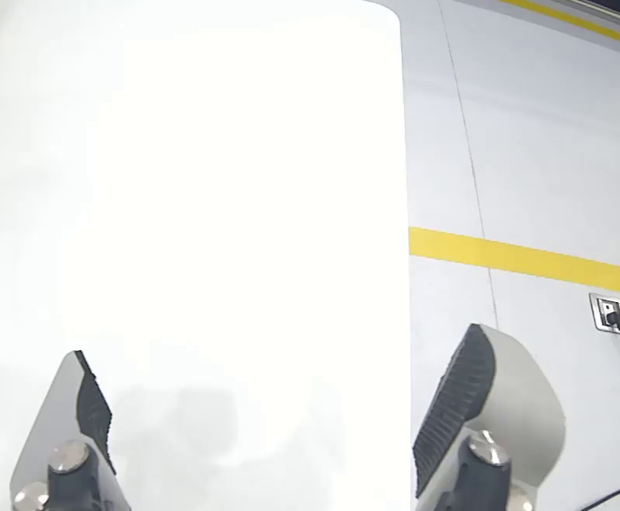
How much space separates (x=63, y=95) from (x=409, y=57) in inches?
58.49

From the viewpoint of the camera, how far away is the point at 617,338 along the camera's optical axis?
40.23 inches

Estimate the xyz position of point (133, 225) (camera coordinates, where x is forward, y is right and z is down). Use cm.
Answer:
(26.7, -12.9, -1.9)

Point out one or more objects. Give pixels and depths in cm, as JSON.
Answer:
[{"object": "floor socket", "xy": [607, 306], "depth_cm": 109.2}, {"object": "white table", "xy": [189, 137], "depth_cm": 31.7}]

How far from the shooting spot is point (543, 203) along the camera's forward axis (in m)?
1.265

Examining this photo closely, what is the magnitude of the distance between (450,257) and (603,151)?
3.053 ft

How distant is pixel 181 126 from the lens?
321 mm

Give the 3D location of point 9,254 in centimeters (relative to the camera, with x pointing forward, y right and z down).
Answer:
(23.9, -20.4, -0.1)

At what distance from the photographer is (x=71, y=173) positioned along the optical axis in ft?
0.919

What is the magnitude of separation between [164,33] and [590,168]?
5.110 ft

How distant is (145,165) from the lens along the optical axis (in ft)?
0.968

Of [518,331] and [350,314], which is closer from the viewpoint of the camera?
[350,314]

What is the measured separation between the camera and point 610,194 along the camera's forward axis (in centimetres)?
136.8

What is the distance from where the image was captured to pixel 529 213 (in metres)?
1.226

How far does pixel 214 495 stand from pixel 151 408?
0.200ft

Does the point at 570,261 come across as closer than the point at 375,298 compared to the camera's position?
No

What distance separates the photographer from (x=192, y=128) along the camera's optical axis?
0.322 meters

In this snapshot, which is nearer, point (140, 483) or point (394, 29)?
point (140, 483)
